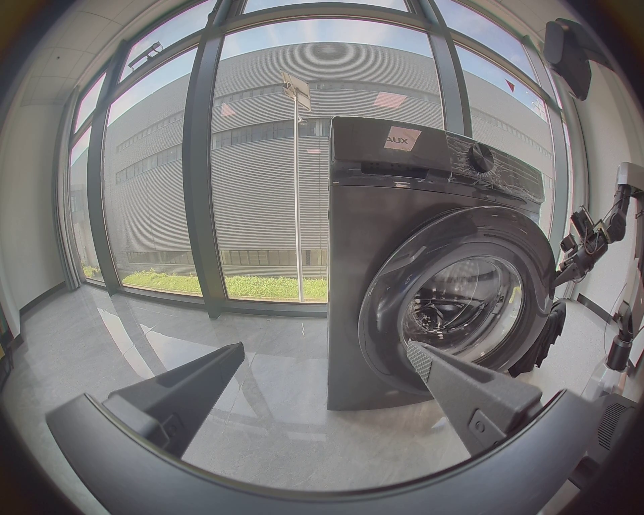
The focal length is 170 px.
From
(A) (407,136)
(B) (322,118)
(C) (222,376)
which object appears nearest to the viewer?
(C) (222,376)

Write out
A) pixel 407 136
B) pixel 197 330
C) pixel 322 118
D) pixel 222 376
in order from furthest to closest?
pixel 197 330, pixel 322 118, pixel 407 136, pixel 222 376

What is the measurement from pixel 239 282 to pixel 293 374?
0.690 metres

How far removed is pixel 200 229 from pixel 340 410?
1.097 meters

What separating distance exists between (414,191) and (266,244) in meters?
0.882

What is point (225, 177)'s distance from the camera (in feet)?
2.903

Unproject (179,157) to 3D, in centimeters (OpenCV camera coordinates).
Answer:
(-90.8, -63.8, 82.1)

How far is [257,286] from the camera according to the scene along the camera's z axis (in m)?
1.095

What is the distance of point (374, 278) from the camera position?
29.5 cm

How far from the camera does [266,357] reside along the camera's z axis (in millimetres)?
756

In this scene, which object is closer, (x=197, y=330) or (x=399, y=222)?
(x=399, y=222)

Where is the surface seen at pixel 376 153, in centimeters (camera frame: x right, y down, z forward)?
(8.9, -16.8, 24.9)

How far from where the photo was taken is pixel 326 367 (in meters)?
0.705

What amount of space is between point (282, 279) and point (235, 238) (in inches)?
15.24

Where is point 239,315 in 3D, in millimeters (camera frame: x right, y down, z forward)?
(-545, 390, 1069)

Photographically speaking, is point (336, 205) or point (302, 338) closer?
point (336, 205)

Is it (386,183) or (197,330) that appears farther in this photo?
(197,330)

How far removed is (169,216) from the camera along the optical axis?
95.1 cm

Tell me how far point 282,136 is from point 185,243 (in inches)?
36.93

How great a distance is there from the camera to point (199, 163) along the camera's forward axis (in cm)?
78.0

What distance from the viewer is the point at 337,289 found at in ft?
1.107

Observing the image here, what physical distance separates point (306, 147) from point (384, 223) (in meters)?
0.770

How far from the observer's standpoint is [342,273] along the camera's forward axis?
0.327 m
